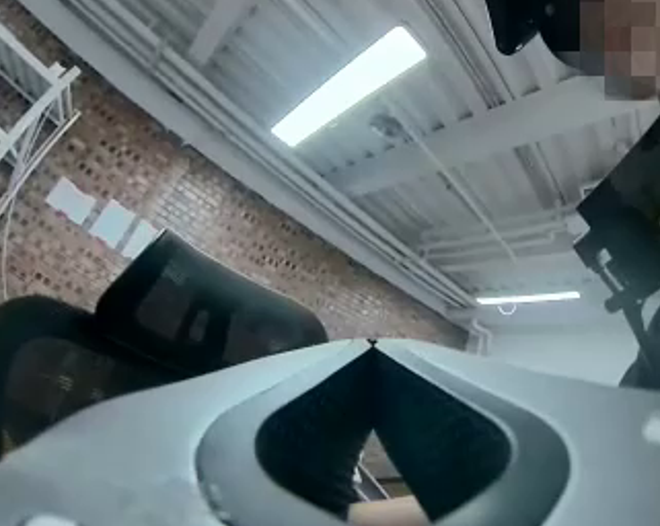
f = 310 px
Q1. Give me the depth of pixel x=395, y=29. Give it in feet. Return JSON.
A1. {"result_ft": 3.2}

Q2. i need the depth for pixel x=420, y=13
Give it in feet. Return JSON.
A2. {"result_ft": 4.3}

Q3. Compute the depth of pixel x=438, y=169 in camera coordinates. Give it in feet. Return JSON.
A3. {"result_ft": 6.7}

Q4. Let me know the depth of pixel x=471, y=79. Give it in feet. Return JSON.
A4. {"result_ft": 5.1}

Q5. Along the viewing direction, how far away is pixel x=441, y=255 (feet)? Return JSON.
A5. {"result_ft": 10.9}

Q6. Let me know the depth of pixel x=171, y=206. Give it in feet. Return JSON.
A6. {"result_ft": 7.4}

Q7. How far back from the lens is pixel x=268, y=103 (feet)? Return JSON.
A7. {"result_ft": 7.8}

